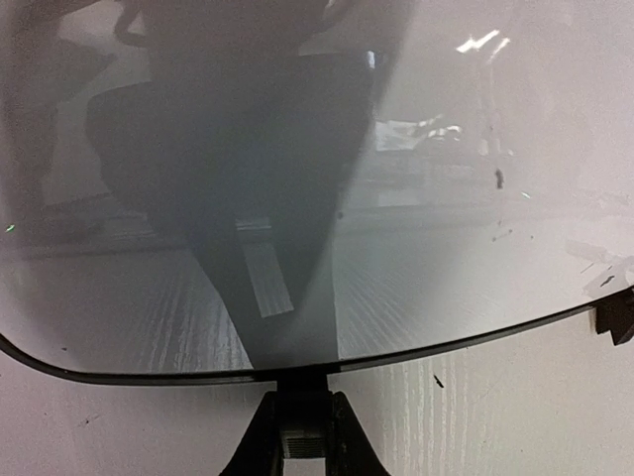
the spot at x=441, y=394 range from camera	10.7 centimetres
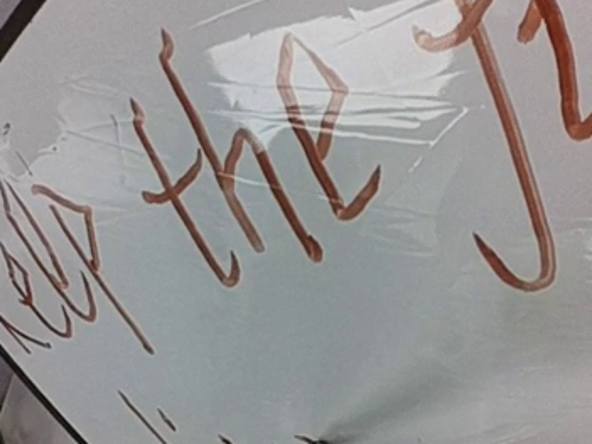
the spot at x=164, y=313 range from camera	16.1 centimetres
